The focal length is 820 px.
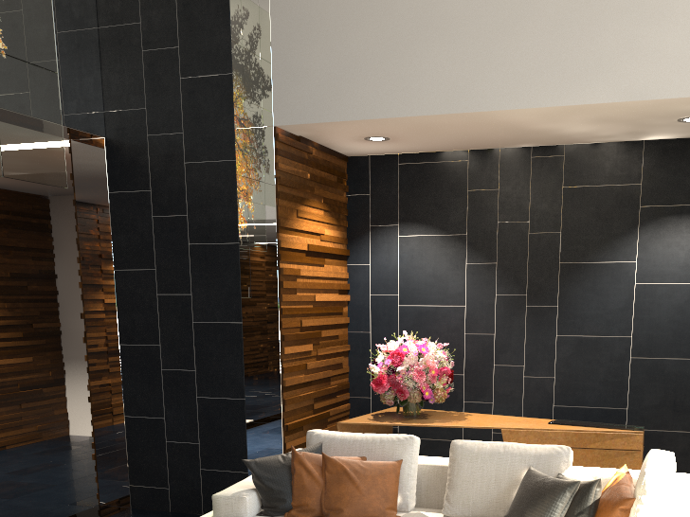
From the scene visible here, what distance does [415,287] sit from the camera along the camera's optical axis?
696 cm

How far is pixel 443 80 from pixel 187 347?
259cm

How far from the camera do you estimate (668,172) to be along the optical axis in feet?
20.6

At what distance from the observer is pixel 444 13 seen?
18.4 ft

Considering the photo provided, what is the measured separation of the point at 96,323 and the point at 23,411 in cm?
359

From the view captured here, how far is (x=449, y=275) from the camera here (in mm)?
6851

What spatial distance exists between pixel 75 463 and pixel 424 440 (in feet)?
12.3

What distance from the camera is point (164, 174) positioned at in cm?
635

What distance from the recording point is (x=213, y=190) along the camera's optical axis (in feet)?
20.3

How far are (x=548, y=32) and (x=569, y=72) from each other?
27 centimetres

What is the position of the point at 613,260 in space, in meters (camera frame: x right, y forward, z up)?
(2.06, 6.37, -0.01)

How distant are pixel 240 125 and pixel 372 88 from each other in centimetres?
98

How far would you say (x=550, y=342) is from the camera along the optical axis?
6513 millimetres

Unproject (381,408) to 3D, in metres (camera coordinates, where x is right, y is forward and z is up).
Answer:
(0.31, 7.02, -1.27)

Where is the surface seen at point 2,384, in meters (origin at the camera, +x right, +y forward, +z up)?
(-3.78, 9.22, -1.39)

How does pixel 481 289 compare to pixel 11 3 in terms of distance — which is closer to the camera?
pixel 11 3

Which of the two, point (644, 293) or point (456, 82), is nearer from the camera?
point (456, 82)

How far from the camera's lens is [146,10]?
643cm

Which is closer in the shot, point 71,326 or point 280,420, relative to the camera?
point 280,420

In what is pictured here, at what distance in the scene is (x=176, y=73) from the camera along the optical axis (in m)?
6.33

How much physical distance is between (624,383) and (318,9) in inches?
135

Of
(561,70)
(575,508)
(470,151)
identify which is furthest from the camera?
(470,151)

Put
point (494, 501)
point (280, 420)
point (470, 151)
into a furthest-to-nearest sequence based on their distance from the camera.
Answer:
point (470, 151) > point (280, 420) > point (494, 501)
